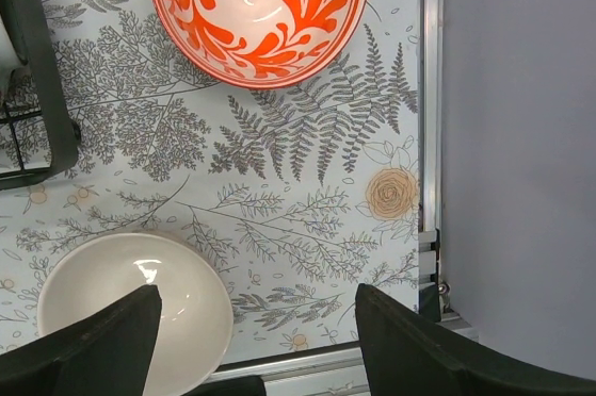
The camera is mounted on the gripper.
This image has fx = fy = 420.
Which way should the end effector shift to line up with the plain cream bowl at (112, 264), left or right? left
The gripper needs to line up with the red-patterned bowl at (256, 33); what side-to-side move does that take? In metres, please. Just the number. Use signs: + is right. -0.002
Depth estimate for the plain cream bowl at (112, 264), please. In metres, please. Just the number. 0.306
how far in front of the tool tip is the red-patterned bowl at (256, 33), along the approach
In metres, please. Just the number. 0.182
